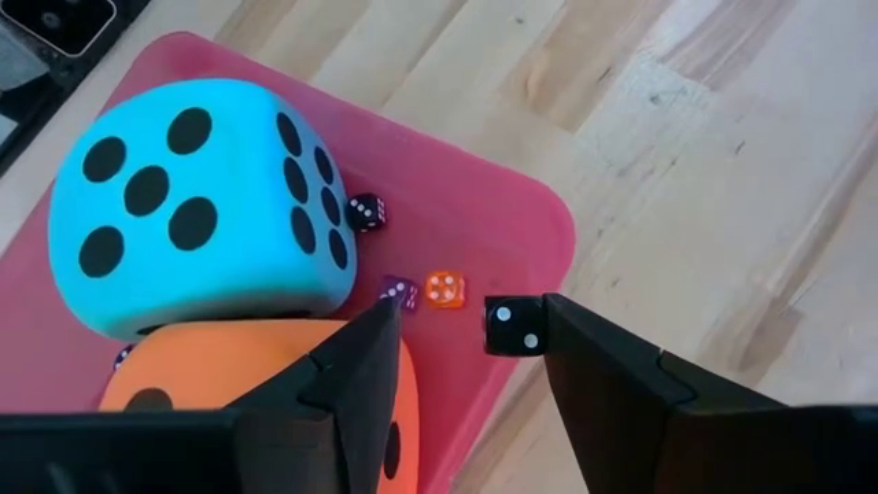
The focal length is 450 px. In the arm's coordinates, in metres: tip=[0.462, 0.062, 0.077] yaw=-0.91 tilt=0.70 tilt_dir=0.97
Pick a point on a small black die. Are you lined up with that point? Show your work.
Small black die: at (364, 212)
Going straight down, the gripper lands at: (479, 322)
Error right in the image ~ -0.059 m
Error up in the image ~ 0.057 m
Image right, in the arm's axes = (cos(yaw), sin(yaw)) = (cos(-0.91), sin(-0.91)) = (0.614, -0.790)
Image up, in the arm's axes = (-sin(yaw), cos(yaw)) = (0.790, 0.614)
Move = error right * image right + error up * image up = -0.059 * (0.614, -0.790) + 0.057 * (0.790, 0.614) = (0.009, 0.082) m
Target = tip + move = (0.462, 0.062) + (0.009, 0.082) = (0.471, 0.144) m
Distance to move = sqrt(0.009**2 + 0.082**2) = 0.082 m
Lined up (within 0.02 m)? 0.082 >= 0.02, so no
